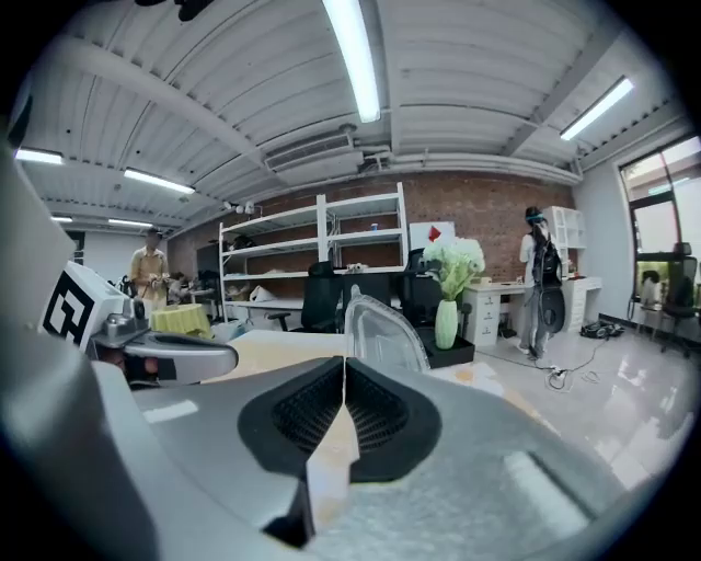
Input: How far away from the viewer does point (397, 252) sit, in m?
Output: Approximately 2.32 meters.
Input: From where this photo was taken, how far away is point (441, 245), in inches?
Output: Approximately 15 inches.
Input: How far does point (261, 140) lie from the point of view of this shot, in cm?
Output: Approximately 173 centimeters.
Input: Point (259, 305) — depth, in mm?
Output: Approximately 2274 millimeters.
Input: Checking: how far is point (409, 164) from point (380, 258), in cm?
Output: Approximately 141 centimeters.
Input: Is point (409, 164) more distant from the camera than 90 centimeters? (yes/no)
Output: Yes.
